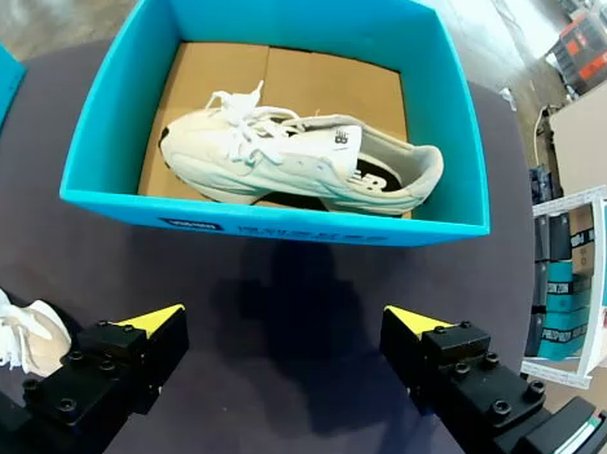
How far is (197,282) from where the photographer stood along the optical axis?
11.62 inches

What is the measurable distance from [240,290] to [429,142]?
290 mm

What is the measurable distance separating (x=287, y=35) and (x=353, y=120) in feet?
0.693

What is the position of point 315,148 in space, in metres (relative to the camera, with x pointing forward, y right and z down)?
(0.216, 0.010, -0.064)

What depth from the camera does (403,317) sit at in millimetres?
107

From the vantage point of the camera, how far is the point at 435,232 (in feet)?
0.651

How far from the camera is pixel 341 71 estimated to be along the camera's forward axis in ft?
1.161

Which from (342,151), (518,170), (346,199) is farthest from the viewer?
(518,170)

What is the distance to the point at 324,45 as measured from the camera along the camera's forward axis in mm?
337

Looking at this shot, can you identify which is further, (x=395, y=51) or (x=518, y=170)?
(x=518, y=170)

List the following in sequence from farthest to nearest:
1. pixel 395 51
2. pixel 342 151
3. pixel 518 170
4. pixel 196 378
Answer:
1. pixel 518 170
2. pixel 395 51
3. pixel 196 378
4. pixel 342 151

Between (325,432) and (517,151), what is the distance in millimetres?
592

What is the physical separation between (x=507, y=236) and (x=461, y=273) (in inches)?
5.29

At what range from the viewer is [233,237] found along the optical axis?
0.308 m

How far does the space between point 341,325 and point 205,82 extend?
1.202ft

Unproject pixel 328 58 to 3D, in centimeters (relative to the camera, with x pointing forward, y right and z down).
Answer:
(35.3, 4.1, -25.2)

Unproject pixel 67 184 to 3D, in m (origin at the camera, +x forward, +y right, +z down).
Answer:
(0.155, -0.187, -0.031)

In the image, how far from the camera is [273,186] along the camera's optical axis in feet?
0.792

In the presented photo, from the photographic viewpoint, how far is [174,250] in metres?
0.295

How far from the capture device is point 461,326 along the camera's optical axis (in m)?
0.088

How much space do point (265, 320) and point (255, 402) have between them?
114mm

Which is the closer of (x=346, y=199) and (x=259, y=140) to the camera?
(x=259, y=140)

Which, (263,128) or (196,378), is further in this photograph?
(196,378)
